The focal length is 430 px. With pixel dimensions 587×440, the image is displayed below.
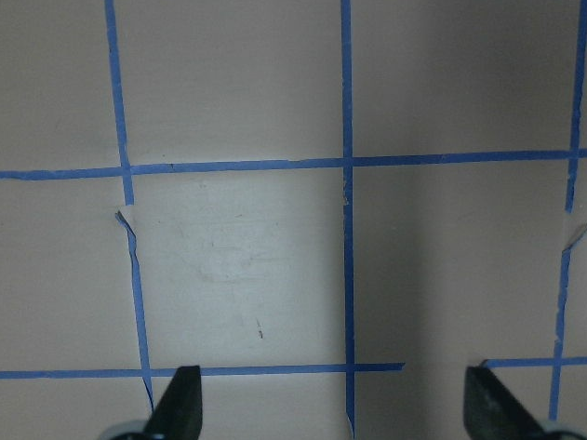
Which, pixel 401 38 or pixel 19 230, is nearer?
pixel 401 38

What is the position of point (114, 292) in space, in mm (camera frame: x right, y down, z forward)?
(-205, 83, 497)

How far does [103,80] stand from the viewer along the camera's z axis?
1.497ft

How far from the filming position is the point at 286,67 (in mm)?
449

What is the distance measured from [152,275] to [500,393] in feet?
1.411

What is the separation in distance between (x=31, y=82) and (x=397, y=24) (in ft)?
1.273

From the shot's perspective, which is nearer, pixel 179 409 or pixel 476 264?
pixel 179 409

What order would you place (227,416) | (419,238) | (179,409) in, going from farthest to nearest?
(227,416)
(419,238)
(179,409)

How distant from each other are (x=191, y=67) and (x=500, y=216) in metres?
0.369

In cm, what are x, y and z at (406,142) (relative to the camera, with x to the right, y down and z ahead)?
(12.0, -8.2, 46.0)

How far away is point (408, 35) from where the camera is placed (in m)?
0.442

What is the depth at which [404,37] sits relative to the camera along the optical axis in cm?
44.2

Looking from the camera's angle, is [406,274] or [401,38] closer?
[401,38]

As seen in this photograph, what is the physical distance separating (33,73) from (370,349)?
47.8cm

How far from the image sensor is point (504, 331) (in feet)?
1.621

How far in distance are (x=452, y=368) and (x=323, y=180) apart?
10.57 inches

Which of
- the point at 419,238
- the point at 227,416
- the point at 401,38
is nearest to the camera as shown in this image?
the point at 401,38

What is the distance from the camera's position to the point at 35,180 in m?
0.476

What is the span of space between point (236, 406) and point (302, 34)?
1.407 ft

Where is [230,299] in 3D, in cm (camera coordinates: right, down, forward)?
(-7.3, 9.1, 49.5)

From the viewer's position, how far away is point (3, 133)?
0.468 meters

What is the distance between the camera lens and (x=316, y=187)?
0.471 meters

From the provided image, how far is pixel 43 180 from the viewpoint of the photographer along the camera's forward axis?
47.6 centimetres
